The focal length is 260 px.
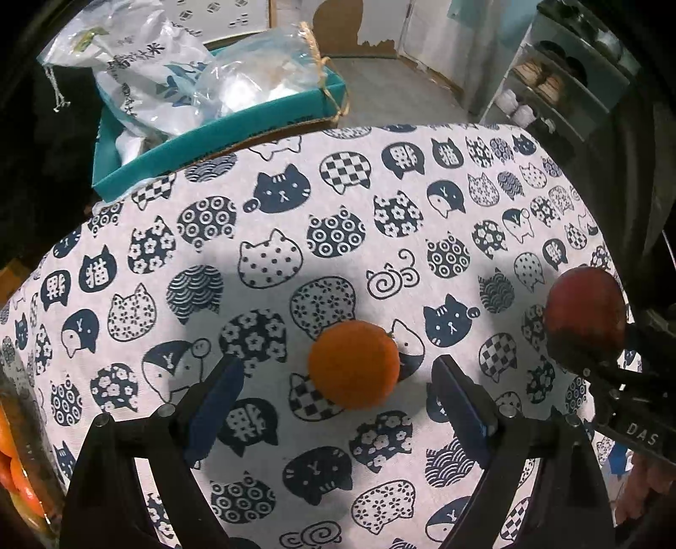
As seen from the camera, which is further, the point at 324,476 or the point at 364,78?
the point at 364,78

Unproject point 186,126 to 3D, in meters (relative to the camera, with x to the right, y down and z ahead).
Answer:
(-0.193, -0.205, 0.248)

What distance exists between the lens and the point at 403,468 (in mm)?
126

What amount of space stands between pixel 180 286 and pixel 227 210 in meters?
0.059

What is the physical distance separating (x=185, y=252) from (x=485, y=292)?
0.217m

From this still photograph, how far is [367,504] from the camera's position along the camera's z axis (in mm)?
115

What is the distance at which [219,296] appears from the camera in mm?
149

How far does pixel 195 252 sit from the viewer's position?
0.494 ft

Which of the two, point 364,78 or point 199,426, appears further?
point 364,78

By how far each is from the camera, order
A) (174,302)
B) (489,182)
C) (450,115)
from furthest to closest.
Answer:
1. (450,115)
2. (489,182)
3. (174,302)

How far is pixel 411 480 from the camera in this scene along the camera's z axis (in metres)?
0.122

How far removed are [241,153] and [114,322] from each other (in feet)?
0.490

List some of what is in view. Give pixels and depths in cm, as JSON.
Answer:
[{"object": "orange", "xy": [354, 364], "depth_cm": 11.3}]

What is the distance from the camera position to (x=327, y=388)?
0.374 feet

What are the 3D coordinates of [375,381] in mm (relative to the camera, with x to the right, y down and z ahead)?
(18, 44, 113)

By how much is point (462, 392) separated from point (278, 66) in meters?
0.391

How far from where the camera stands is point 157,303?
0.137 meters

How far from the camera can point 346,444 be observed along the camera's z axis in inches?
5.16
